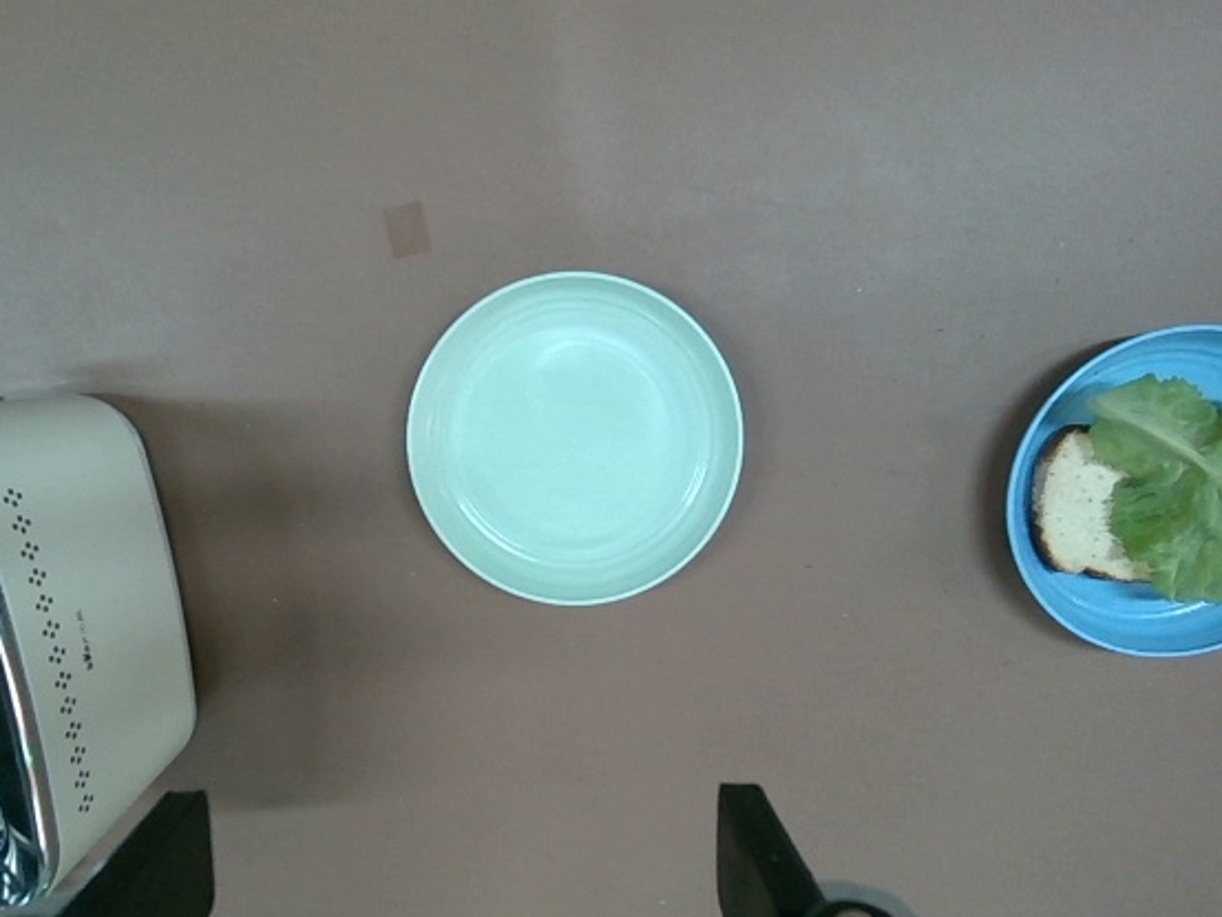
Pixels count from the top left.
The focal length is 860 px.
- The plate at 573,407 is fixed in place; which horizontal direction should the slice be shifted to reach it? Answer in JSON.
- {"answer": "left"}
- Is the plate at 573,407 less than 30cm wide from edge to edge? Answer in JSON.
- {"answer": true}
